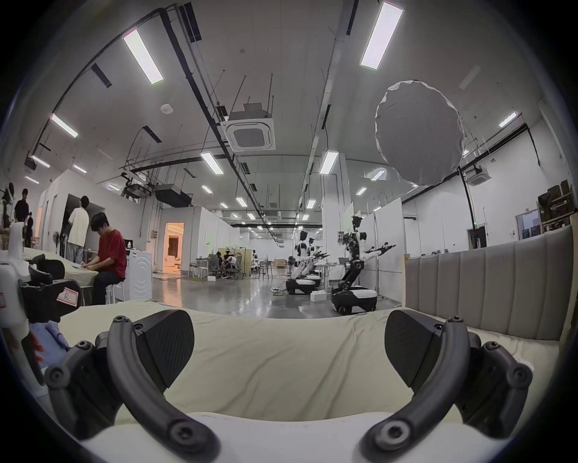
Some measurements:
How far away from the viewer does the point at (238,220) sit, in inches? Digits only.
339.9

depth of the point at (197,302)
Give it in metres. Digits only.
2.851

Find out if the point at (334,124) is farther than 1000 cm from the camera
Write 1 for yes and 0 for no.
0

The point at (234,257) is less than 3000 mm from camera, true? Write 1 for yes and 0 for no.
0

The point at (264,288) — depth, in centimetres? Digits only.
504.1

